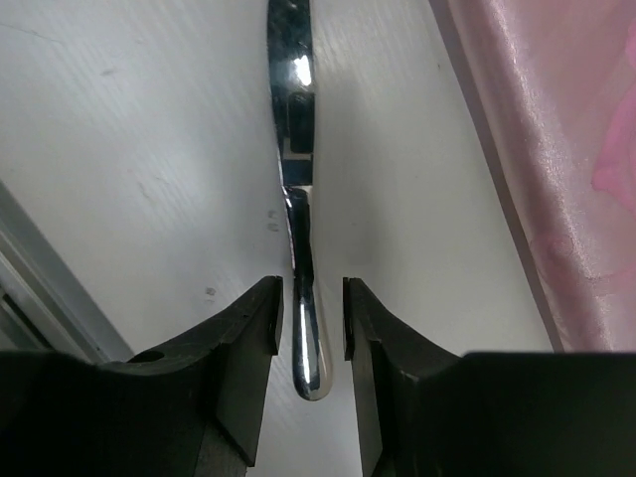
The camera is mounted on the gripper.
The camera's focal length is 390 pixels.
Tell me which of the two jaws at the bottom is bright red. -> Neither; both jaws are black.
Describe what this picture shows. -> A shiny metal knife lies on a pale surface, with its handle end between the two fingers of a gripper.
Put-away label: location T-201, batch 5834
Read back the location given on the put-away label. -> T-201
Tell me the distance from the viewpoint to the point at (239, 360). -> 9.4 cm.
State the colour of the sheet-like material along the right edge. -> The material along the right edge is pink.
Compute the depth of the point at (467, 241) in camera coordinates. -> 16.2 cm.
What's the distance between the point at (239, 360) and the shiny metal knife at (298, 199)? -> 7.2 cm.
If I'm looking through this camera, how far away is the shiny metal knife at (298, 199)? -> 14.9 cm.
